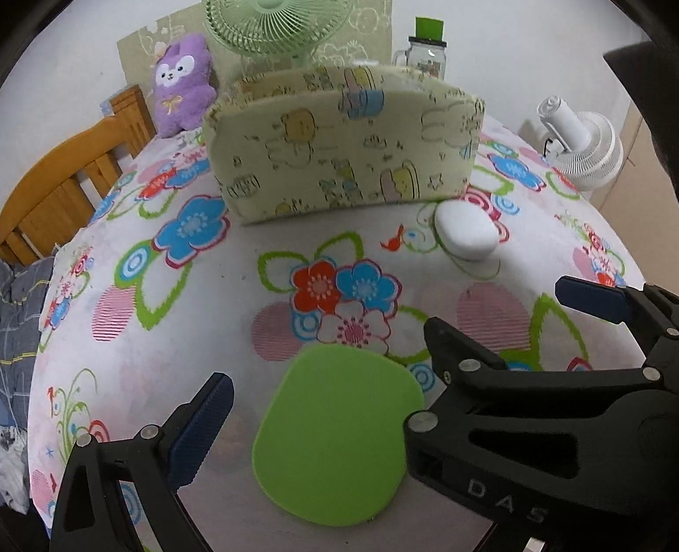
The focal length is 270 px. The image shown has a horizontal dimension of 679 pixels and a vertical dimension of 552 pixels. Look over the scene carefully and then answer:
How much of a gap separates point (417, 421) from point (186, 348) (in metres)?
0.148

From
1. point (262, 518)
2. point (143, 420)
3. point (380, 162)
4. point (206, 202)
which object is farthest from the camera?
point (206, 202)

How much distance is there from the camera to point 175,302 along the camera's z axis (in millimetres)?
169

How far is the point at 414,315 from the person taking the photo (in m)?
0.156

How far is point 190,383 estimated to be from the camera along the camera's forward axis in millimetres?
133

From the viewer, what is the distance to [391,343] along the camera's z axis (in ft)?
0.480

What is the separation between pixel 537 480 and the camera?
3.0 cm

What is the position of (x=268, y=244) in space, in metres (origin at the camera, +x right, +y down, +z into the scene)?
(-0.054, -0.024, 0.198)

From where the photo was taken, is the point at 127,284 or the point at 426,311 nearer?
the point at 426,311

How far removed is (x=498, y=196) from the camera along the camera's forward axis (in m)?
0.232

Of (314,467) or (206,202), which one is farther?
(206,202)

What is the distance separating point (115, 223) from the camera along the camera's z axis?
0.245 m

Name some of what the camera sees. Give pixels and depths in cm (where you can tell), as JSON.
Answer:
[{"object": "white fan", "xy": [579, 140]}, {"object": "pale yellow cartoon-print fabric box", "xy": [338, 154], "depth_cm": 16.8}, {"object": "purple plush toy", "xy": [183, 83]}, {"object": "green fan", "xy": [276, 23]}, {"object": "white rounded case", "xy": [465, 231], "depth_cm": 17.5}, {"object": "wooden chair", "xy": [66, 180]}]

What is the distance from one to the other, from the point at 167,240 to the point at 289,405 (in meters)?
0.189

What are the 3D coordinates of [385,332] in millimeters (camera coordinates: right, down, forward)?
(27, 32, 150)

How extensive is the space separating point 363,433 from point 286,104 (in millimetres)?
182

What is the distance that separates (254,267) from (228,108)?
110 mm

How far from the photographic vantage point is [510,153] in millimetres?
305
